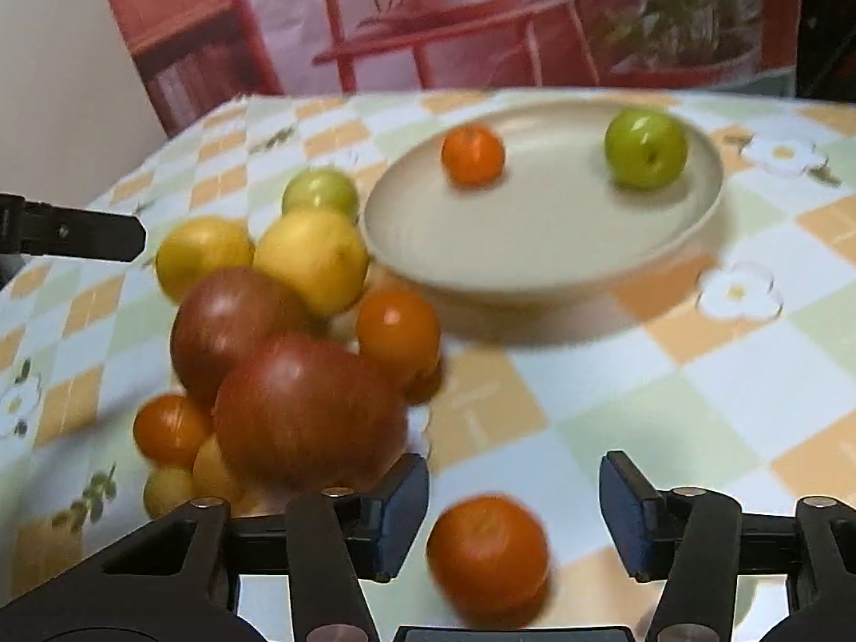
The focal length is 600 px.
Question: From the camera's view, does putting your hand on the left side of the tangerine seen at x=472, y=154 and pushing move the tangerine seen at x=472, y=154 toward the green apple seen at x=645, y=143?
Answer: yes

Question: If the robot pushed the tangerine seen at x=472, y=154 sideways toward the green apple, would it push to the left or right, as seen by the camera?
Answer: right

